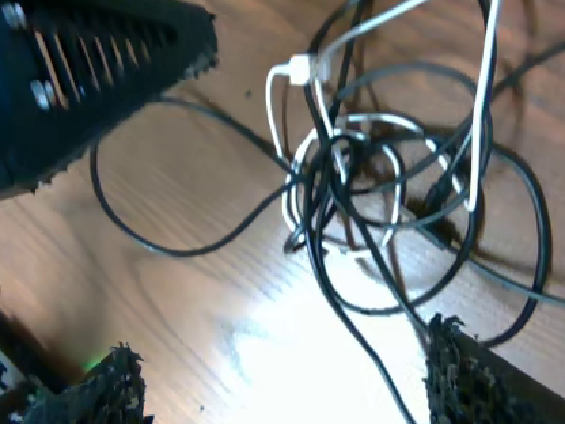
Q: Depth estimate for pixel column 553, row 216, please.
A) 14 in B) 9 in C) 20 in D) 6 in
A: B)
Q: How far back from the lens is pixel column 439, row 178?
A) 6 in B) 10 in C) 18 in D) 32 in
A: B)
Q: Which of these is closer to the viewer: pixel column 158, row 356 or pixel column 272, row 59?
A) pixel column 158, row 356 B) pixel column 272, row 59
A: B)
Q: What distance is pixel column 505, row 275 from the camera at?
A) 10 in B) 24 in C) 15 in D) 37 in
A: A)
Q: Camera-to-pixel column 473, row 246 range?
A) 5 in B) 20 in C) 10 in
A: C)
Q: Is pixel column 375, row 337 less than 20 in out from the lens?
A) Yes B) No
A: A)
